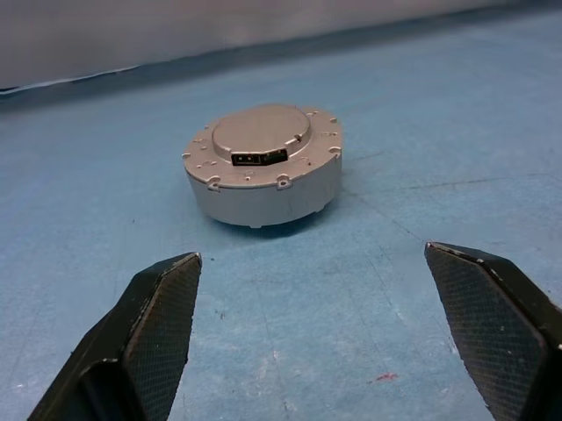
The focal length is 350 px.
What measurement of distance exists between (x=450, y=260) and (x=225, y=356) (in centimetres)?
10.2

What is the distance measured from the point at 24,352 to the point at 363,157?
0.770ft

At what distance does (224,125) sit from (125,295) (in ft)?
0.517

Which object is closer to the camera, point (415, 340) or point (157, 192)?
point (415, 340)

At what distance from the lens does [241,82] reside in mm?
414

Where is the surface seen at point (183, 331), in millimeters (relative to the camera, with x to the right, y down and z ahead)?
(-25, 30, 88)

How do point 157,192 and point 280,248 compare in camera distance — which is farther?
point 157,192

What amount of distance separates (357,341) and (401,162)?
0.147m

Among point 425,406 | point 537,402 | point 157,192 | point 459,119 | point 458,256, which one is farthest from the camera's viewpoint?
point 459,119

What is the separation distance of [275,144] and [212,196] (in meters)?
0.045

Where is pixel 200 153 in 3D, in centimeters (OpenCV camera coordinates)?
(-4.9, -3.6, 20.9)

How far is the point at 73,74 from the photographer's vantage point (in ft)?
1.549

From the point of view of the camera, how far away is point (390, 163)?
253 mm

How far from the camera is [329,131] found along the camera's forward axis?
0.211 m

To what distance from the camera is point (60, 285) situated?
0.189m

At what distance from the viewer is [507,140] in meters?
0.258

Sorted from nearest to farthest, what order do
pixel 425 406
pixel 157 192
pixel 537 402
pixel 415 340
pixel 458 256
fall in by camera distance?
pixel 537 402 < pixel 458 256 < pixel 425 406 < pixel 415 340 < pixel 157 192

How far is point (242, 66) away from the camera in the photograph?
455 mm

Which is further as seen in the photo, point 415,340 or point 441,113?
point 441,113

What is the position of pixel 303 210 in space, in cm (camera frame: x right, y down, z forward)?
(1.2, -0.2, 19.8)

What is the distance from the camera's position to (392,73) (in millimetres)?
398

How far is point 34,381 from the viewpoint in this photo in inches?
5.80

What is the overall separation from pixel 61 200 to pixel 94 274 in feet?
0.321
